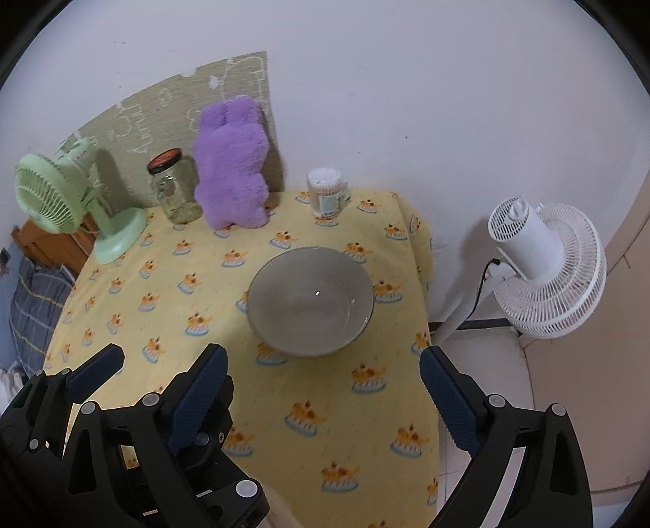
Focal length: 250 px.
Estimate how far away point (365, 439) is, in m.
0.219
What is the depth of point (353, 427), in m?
0.228
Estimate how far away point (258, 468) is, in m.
0.201
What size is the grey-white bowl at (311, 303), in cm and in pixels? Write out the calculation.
True span ≈ 12.7 cm
Edge pixels: (247, 301), (373, 301)
Apparent span = 373 − 247 = 126 px
